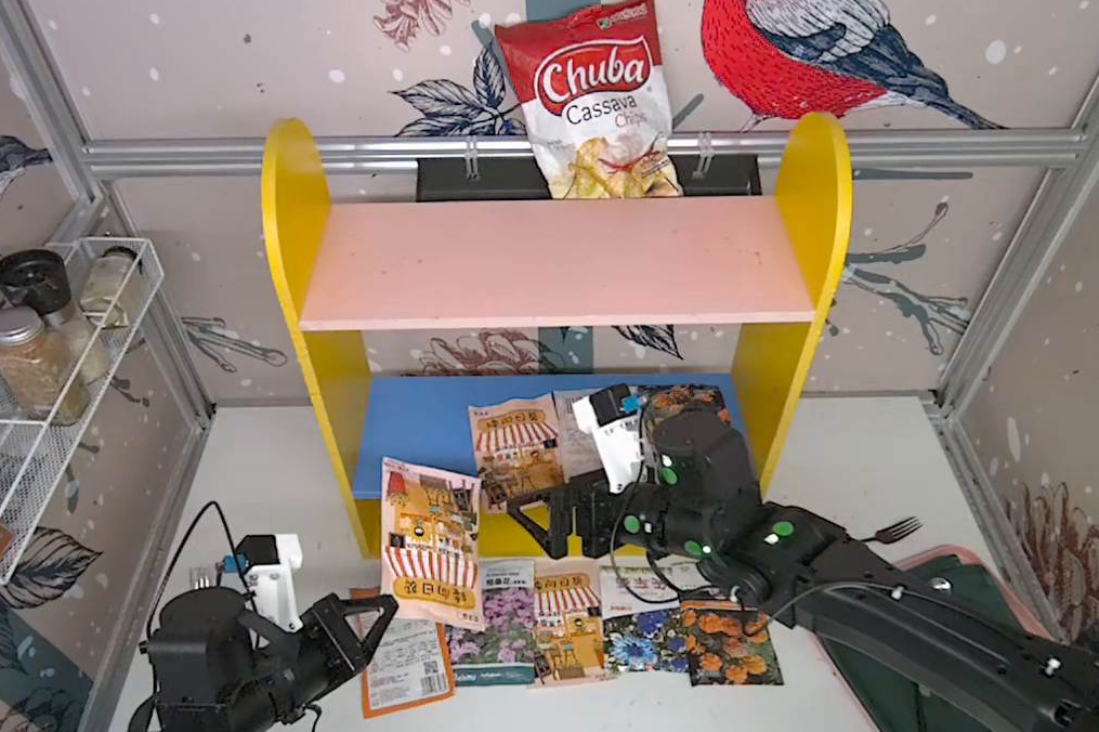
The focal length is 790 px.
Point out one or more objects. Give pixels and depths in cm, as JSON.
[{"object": "market stall seed bag", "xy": [568, 621], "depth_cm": 98.6}, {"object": "blue flower seed bag", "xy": [625, 651], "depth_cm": 95.5}, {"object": "silver lid spice jar", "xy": [30, 358], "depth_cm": 72.2}, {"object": "clear spice jar", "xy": [104, 301], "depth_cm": 84.7}, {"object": "red Chuba chips bag", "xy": [599, 115], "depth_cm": 84.5}, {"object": "black lid spice jar", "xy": [39, 279], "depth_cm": 74.2}]
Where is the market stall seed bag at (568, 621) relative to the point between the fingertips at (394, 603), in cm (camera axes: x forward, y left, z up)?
25.4, -17.3, -6.6
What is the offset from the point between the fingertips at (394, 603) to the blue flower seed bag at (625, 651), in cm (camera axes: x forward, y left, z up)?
22.3, -24.0, -9.7
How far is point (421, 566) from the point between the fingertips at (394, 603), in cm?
4.9
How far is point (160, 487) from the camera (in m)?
1.184
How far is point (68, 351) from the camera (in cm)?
78.3
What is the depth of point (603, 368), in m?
1.249
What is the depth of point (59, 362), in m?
0.749
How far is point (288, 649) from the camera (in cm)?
63.1
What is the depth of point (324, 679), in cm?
64.3
